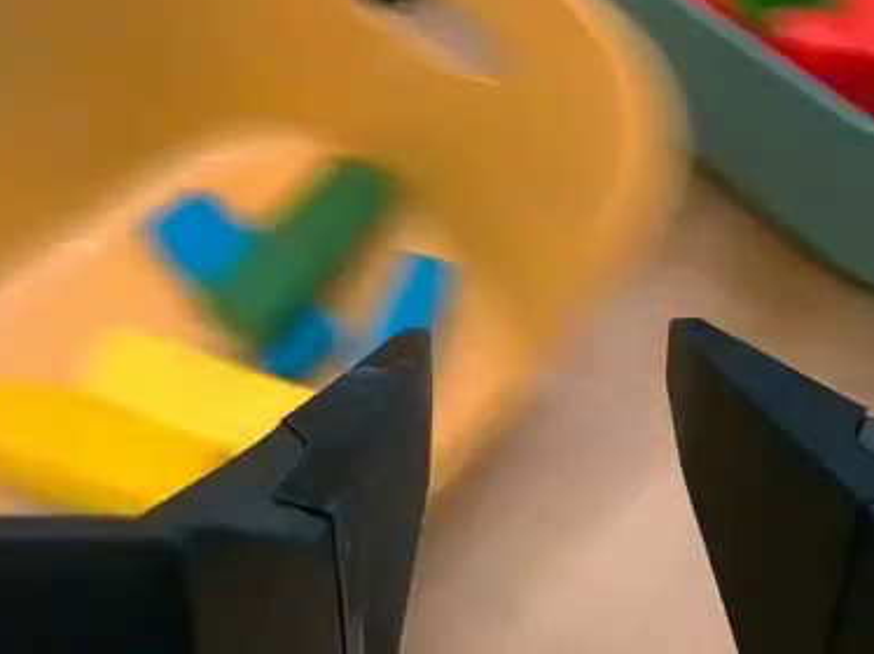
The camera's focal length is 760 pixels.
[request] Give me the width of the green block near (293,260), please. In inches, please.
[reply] 1.0 in
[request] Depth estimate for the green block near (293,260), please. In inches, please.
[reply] 9.2 in
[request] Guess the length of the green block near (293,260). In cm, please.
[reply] 7.1 cm
